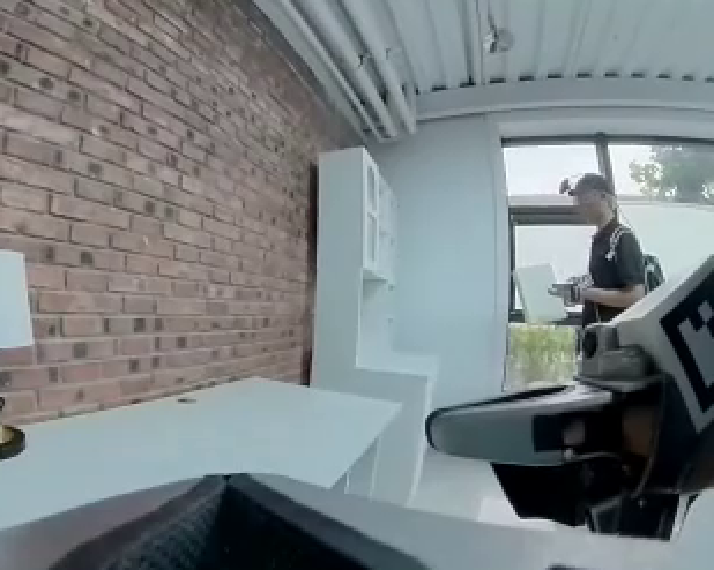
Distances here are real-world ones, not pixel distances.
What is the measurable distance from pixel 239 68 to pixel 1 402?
1560mm

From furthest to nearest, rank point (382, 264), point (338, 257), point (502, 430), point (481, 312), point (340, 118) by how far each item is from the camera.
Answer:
point (481, 312)
point (340, 118)
point (382, 264)
point (338, 257)
point (502, 430)

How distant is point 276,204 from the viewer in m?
1.65

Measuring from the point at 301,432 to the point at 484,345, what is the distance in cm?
244.9

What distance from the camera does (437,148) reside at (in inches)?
126.58

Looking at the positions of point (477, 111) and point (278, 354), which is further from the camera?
point (477, 111)

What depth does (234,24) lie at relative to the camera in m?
1.34

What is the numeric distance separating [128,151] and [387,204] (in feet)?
6.45

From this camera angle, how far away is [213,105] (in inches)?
47.02

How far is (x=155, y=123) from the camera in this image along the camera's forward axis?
91.1 cm

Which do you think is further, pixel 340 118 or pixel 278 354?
pixel 340 118

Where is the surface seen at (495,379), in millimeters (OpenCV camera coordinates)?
(1159, 746, 2942)

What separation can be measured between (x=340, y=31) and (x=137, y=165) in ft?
5.05

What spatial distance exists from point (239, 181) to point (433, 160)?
2296 millimetres

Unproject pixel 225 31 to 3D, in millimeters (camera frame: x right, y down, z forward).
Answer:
(-478, -1128, 1271)

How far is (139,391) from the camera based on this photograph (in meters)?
0.85

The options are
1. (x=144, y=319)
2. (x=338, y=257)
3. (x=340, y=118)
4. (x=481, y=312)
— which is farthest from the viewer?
(x=481, y=312)

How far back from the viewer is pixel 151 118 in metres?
0.89

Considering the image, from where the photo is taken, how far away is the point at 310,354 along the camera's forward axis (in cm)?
207.5

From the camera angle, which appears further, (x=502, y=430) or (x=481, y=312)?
(x=481, y=312)

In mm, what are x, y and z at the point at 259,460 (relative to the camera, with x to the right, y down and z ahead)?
(-176, 358, 641)

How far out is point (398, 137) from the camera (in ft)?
10.79

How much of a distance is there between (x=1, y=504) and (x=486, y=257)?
10.594 feet
